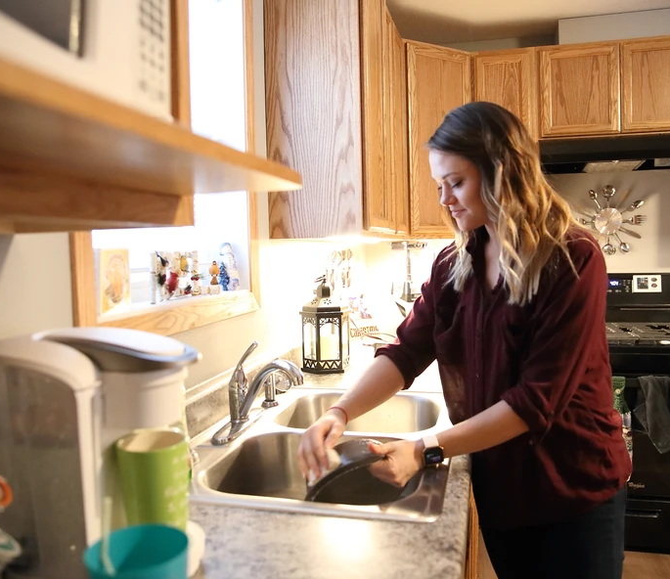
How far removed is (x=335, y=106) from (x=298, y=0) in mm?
364

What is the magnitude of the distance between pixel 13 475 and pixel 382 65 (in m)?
1.97

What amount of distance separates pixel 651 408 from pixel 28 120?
2.80 metres

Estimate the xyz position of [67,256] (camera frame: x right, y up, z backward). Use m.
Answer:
(-0.45, 0.06, -0.95)

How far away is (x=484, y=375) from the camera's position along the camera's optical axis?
1.22 m

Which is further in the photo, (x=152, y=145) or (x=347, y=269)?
(x=347, y=269)

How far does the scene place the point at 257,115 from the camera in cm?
181

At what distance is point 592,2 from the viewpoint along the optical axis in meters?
2.81

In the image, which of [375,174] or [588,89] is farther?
[588,89]

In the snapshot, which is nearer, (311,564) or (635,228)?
(311,564)

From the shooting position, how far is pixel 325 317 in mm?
1954

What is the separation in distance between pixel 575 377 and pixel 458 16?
245cm

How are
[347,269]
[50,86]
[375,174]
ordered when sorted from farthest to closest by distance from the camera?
[347,269]
[375,174]
[50,86]

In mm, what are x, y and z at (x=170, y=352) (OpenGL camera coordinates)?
(-178, -68, -614)

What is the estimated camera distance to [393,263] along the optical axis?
3.44 m

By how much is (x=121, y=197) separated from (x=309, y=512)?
0.61 metres

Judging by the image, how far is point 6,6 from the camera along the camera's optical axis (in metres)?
0.41

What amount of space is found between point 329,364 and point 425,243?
1600 mm

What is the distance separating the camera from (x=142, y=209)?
677mm

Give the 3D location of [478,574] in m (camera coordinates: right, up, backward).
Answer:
(0.62, -1.22, -2.43)

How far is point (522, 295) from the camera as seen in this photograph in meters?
1.13

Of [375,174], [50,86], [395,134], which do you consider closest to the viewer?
[50,86]

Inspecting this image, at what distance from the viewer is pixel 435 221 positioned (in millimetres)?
2875
